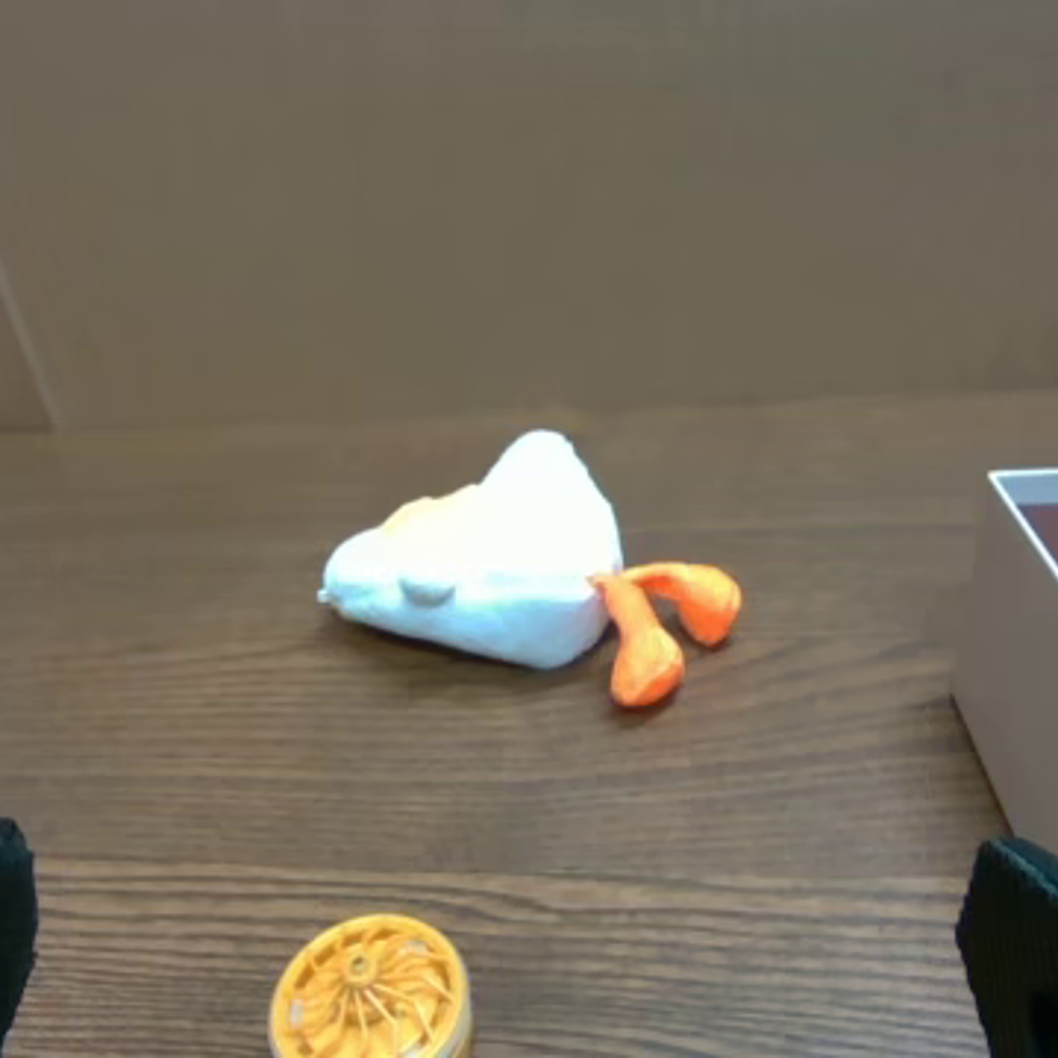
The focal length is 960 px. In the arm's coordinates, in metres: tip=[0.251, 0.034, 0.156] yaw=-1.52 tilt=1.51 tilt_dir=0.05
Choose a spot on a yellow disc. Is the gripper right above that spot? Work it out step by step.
Yellow disc: pixel (374, 983)
Spot straight below the gripper: below the picture
Offset right in the picture ≈ -0.045 m
Offset up in the picture ≈ 0.090 m
Picture right, in the arm's axes = (cos(yaw), sin(yaw)) = (cos(-1.52), sin(-1.52)) = (0.051, -0.999)
Picture up, in the arm's axes = (-sin(yaw), cos(yaw)) = (0.999, 0.051)
Move = offset right * picture right + offset up * picture up = -0.045 * (0.051, -0.999) + 0.090 * (0.999, 0.051) = (0.088, 0.050) m
Goal = tip + move = (0.251, 0.034) + (0.088, 0.050) = (0.339, 0.084) m
Distance to move = sqrt(0.088^2 + 0.050^2) = 0.101 m
Lined up (within 0.02 m)? 0.101 >= 0.02, so no
